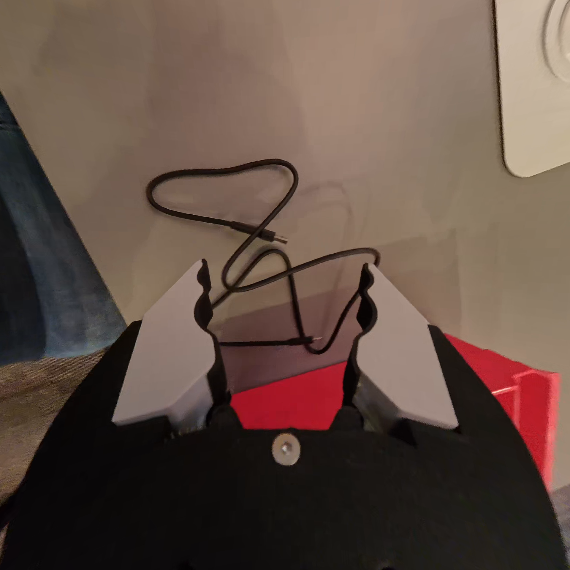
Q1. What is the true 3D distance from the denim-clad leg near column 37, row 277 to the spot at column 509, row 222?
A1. 50.9 centimetres

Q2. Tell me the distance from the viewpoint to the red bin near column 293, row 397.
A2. 23.8 centimetres

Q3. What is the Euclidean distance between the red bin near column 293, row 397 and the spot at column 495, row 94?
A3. 35.4 centimetres

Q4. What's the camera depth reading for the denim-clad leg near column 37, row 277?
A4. 24.5 centimetres

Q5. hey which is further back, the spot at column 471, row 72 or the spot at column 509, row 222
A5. the spot at column 509, row 222

